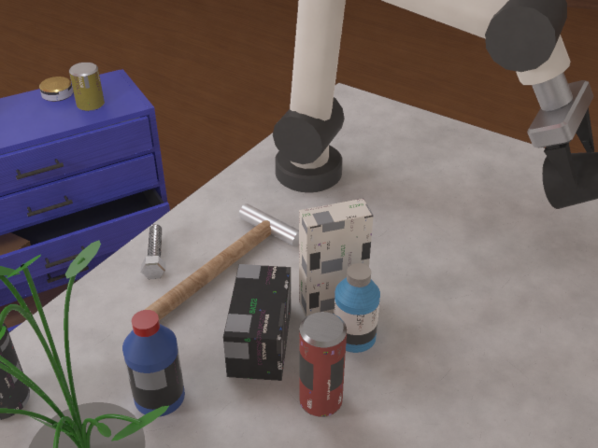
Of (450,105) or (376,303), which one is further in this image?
(450,105)

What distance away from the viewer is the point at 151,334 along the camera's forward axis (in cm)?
81.9

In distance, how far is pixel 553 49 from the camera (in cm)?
94.9

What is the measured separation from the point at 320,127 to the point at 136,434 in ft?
1.95

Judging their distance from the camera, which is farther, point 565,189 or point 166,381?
point 565,189

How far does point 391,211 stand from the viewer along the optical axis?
1.20 metres

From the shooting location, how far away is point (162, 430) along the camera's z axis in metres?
0.87

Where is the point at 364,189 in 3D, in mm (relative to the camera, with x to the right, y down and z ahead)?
(112, -58, 1242)

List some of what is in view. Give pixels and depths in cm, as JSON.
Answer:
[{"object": "can", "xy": [321, 363], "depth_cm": 81.7}, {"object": "bolt", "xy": [153, 258], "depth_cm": 106.0}]

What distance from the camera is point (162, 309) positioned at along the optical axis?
0.99 m

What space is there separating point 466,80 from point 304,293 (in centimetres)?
261.1

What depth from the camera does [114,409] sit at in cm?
76.7

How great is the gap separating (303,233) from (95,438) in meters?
0.35

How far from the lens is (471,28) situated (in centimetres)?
97.0

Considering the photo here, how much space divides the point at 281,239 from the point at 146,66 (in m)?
2.57

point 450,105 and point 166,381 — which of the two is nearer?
point 166,381

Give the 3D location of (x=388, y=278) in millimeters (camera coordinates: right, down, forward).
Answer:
(131, 80, 1073)

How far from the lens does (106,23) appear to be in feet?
12.64
